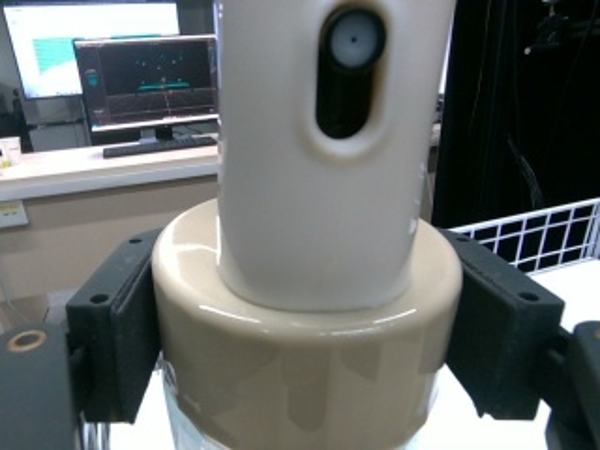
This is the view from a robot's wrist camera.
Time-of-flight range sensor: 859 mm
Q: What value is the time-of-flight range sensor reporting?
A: The time-of-flight range sensor is reporting 859 mm.
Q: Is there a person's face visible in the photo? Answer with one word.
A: No
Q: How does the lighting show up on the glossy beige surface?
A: Bright reflections of the light appear as shiny highlights along its upper edge.
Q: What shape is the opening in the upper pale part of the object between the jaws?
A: It is a tall, narrow slot with rounded ends.
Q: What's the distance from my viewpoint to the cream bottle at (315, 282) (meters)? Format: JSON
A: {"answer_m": 0.063}
